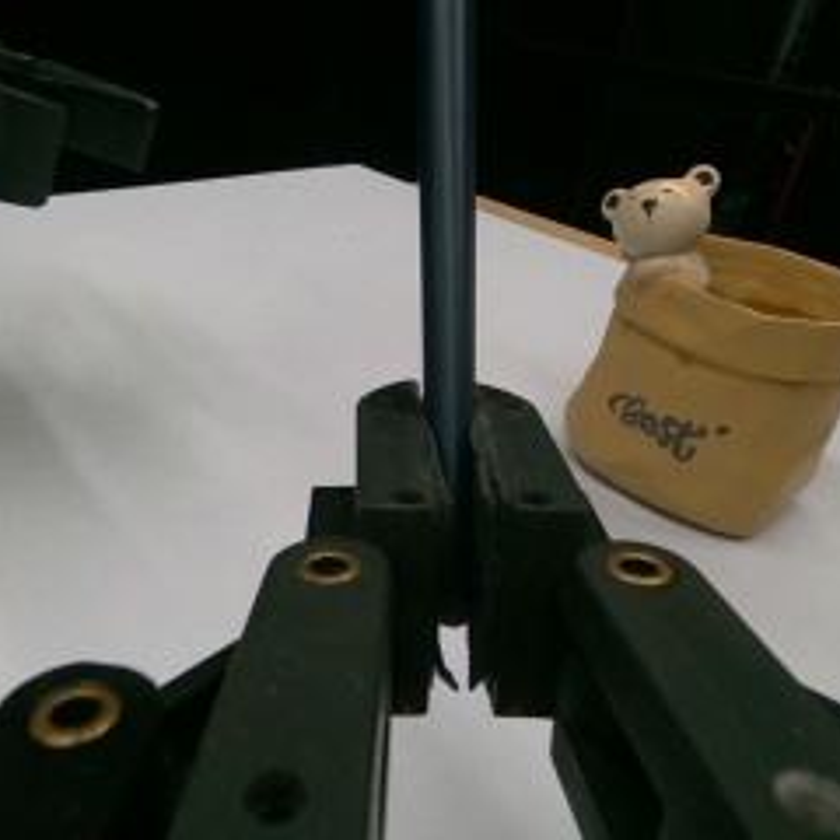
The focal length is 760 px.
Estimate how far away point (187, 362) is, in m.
0.324
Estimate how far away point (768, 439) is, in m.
0.224
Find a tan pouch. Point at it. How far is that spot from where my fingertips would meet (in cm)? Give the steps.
Where the fingertips would meet: pixel (433, 464), depth ≈ 11.2 cm
Tan pouch: pixel (705, 400), depth ≈ 22.7 cm
Forward = object depth − fingertip depth = 22.7 − 11.2 = 11.5 cm
Right of the fingertips ≈ 9.0 cm
Down from the fingertips ≈ -1.2 cm
Total distance = √(forward² + right² + down²) = √(11.5² + 9.0² + (-1.2)²) = 14.7 cm
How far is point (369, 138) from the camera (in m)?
1.515
